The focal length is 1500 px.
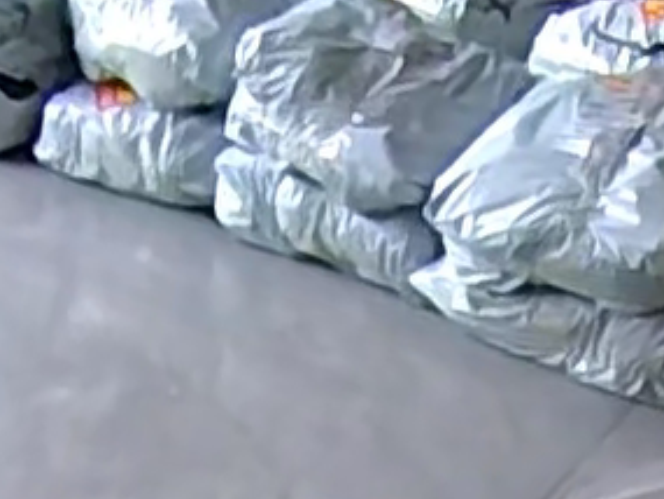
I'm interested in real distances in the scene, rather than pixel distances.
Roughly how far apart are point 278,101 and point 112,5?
27.3cm

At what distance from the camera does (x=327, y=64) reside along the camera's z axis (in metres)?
1.689

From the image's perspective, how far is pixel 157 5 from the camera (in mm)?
1815

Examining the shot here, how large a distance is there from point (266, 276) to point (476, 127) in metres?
0.307

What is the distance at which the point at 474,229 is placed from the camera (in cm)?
158.6

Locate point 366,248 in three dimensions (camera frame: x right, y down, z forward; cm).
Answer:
(4.0, -0.1, 172.6)

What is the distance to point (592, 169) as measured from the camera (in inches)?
62.01

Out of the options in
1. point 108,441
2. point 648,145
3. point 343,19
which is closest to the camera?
point 108,441

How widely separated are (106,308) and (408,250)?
353mm

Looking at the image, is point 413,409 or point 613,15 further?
point 613,15

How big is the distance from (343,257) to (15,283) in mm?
376

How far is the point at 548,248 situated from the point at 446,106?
9.80 inches

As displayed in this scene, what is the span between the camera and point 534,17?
1981 mm

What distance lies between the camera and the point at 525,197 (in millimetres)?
1573

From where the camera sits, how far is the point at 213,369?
163.9 centimetres

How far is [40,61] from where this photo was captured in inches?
74.63

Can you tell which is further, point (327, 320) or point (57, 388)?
point (327, 320)

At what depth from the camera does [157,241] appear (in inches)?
72.71

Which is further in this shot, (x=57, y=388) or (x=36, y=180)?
(x=36, y=180)

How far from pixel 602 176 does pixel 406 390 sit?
1.013ft

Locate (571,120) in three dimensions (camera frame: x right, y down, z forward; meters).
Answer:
(0.264, -0.142, 1.639)

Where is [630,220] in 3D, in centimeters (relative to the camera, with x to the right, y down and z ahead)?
(30.2, -3.0, 150.8)

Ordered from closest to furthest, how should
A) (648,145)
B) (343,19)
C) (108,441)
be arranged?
(108,441)
(648,145)
(343,19)
